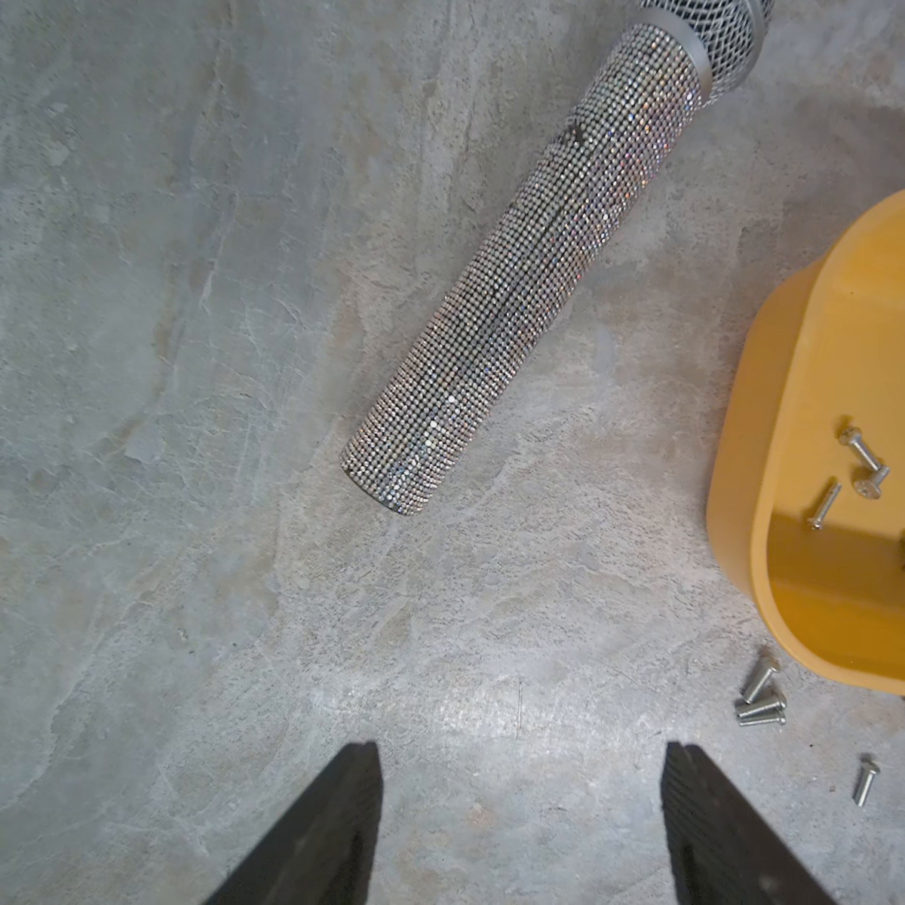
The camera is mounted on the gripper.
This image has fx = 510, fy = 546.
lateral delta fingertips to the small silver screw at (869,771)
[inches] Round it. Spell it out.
seven inches to the right
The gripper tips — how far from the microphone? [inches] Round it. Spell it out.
eight inches
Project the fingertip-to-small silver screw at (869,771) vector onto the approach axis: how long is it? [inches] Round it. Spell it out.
four inches
